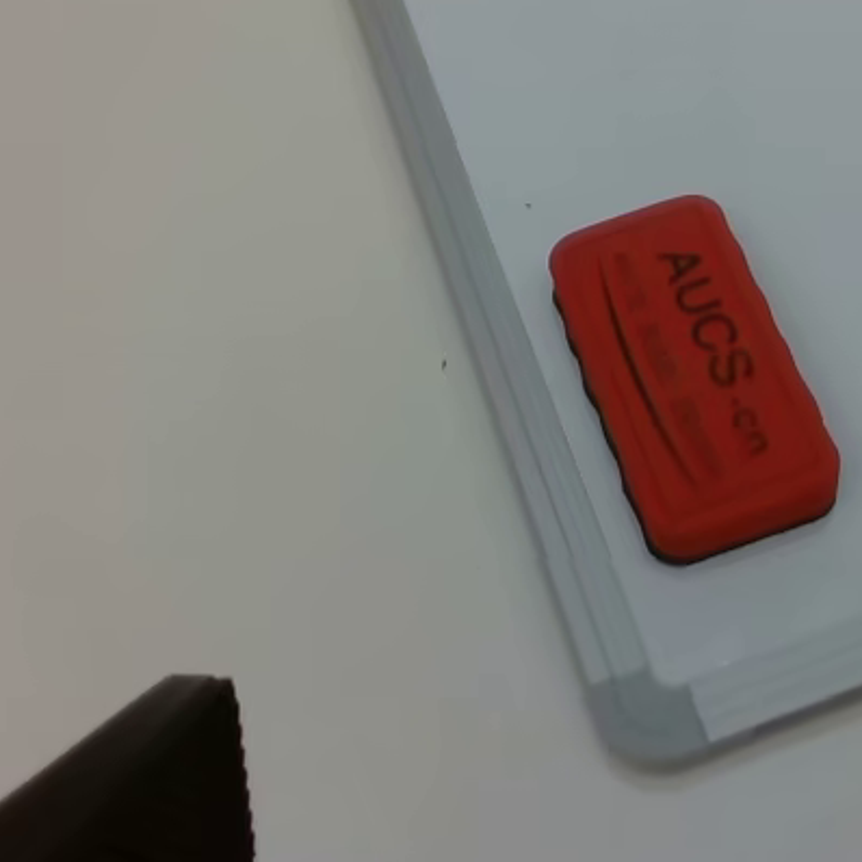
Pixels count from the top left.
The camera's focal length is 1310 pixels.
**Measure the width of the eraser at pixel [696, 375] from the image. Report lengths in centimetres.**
Looks like 6 cm.

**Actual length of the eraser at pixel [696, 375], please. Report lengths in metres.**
Around 0.11 m, longest side.

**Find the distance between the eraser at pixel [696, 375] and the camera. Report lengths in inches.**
I'd say 14 in.

